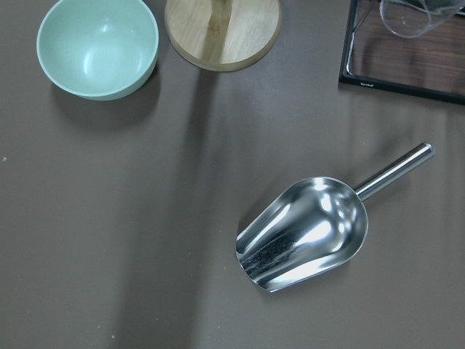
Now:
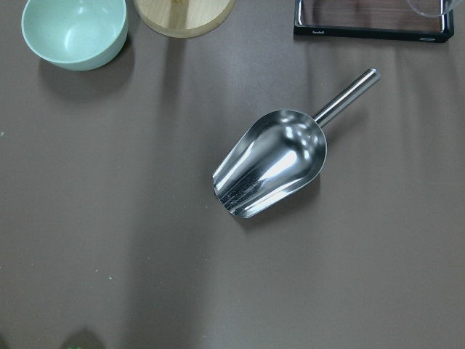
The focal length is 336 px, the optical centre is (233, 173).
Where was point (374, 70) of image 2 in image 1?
[429, 146]
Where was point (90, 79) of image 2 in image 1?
[108, 107]
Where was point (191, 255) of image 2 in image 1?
[203, 321]
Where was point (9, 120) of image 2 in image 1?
[14, 143]
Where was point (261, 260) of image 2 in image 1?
[278, 335]
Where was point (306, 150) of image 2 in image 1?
[341, 223]
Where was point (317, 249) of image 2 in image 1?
[340, 329]
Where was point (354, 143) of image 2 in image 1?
[392, 214]
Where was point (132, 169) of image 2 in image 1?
[146, 215]
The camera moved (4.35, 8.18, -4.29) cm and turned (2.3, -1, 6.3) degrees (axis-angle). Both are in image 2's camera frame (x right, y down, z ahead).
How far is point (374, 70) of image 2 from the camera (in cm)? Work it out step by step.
Match in image 1: (429, 146)
Lens distortion: small
Without the rotation = (429, 146) rotated by (-2.3, 1, -6.3) degrees = (433, 138)
Parallax in y = 138 - 70 = 68 px
Pixels from centre = 138 - 173 = -35 px
Depth = (focal length * move down - pixels from centre * move ahead) / parallax = (336 * 8.18 - (-35) * (-4.29)) / 68 = (2748.48 - 150.15) / 68 = 2598.33 / 68 = 38.2 cm
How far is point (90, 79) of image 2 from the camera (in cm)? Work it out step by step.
Match in image 1: (108, 107)
Lens distortion: small
Without the rotation = (108, 107) rotated by (-2.3, 1, -6.3) degrees = (110, 135)
Parallax in y = 135 - 79 = 56 px
Pixels from centre = 135 - 173 = -38 px
Depth = (focal length * move down - pixels from centre * move ahead) / parallax = (336 * 8.18 - (-38) * (-4.29)) / 56 = (2748.48 - 163.02) / 56 = 2585.46 / 56 = 46.2 cm
